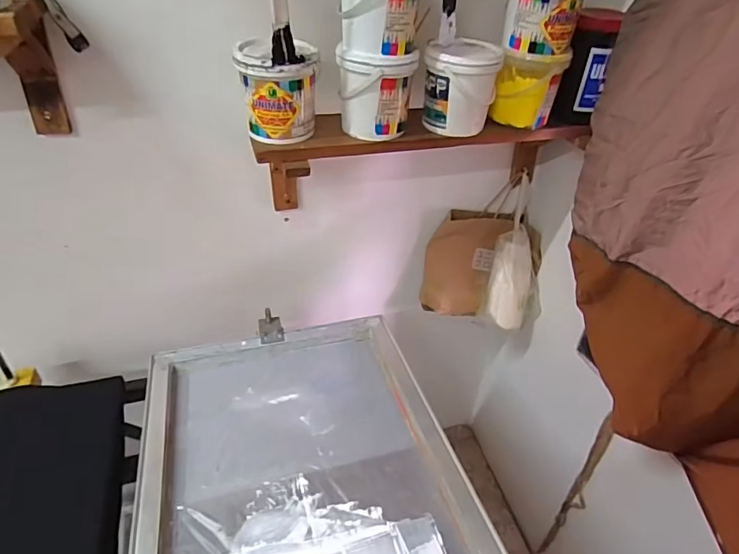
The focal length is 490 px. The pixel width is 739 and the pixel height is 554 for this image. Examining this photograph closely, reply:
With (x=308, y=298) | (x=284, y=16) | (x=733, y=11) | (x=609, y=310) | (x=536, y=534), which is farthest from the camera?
(x=536, y=534)

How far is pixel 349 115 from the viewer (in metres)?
0.780

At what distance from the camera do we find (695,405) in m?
0.680

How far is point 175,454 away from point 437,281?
2.206 ft

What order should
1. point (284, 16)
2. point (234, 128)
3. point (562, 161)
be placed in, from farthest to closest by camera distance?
point (562, 161) → point (234, 128) → point (284, 16)

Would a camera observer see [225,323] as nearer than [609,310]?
No

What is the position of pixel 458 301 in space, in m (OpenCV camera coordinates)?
(0.219, 0.059, 1.206)

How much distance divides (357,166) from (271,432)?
1.821ft

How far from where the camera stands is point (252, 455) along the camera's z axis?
780 mm

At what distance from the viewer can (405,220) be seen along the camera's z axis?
3.724ft

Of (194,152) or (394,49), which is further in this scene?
(194,152)

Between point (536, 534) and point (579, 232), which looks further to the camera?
point (536, 534)

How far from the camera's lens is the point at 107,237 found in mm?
1006

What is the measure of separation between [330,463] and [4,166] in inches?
30.96

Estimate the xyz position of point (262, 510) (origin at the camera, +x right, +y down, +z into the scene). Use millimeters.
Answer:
(-151, 331, 693)

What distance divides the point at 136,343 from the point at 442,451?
0.737 metres

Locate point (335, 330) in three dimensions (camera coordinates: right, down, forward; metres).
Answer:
(-0.069, 0.108, 1.002)

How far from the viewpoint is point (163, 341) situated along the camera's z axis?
1114 millimetres

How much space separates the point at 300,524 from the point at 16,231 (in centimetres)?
79.8

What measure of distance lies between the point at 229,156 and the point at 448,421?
123.6 centimetres

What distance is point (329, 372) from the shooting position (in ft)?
3.040

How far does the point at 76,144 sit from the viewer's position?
2.801ft

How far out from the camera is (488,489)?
154.9 centimetres
